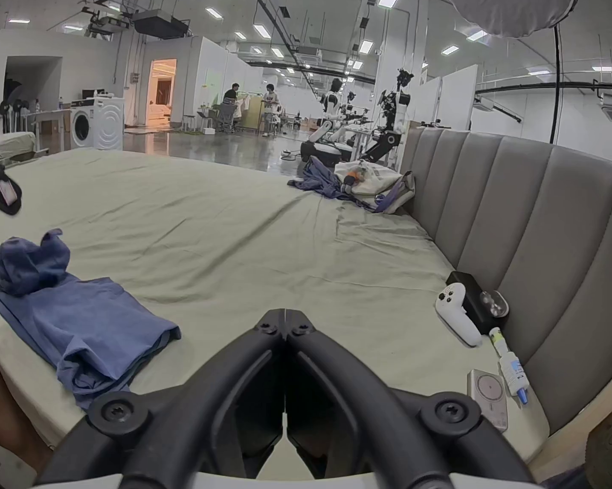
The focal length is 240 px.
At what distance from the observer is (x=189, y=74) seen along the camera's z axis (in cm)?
523.6

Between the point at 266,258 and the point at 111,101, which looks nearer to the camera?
the point at 266,258

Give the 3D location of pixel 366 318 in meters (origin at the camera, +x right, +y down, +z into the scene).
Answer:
(0.097, 0.119, 0.371)

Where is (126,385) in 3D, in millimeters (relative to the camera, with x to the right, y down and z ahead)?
(-183, 159, 184)

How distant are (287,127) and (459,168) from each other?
6818 millimetres

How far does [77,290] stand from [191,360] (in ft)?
0.700

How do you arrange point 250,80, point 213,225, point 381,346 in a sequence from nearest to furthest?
point 381,346 → point 213,225 → point 250,80

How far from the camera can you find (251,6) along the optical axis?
439.0cm

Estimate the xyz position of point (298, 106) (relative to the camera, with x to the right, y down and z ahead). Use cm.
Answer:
(-15.6, -402.5, 631.3)

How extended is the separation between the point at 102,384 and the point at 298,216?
1.977 feet

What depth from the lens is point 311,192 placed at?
925 mm

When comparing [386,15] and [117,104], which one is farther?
[386,15]

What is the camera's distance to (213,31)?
5088 mm

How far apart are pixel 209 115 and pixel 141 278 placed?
23.222 ft

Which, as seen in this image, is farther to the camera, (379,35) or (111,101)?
(379,35)

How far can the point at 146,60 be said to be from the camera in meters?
4.857

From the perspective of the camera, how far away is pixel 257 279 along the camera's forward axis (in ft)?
1.337

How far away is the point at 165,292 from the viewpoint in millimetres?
323

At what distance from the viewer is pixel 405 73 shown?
80.54 inches

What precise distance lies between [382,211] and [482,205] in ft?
1.313

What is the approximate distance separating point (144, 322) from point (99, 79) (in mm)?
8533

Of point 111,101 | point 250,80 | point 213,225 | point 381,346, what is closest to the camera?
point 381,346

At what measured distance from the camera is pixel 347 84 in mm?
6069
